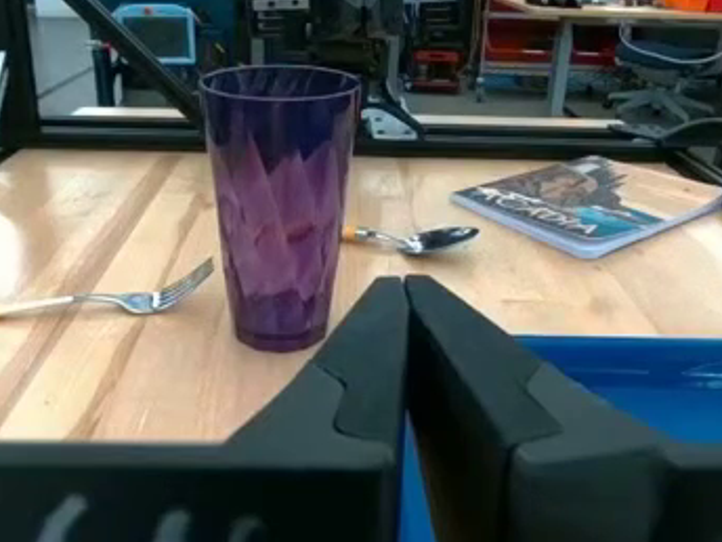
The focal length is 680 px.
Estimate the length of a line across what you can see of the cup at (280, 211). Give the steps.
Real size ≈ 16.7 cm
Edges: (280, 66), (280, 349)
Size in the image = 349 - 66 = 283 px
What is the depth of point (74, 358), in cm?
39.1
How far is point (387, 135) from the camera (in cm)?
75.0
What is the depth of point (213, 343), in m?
0.41
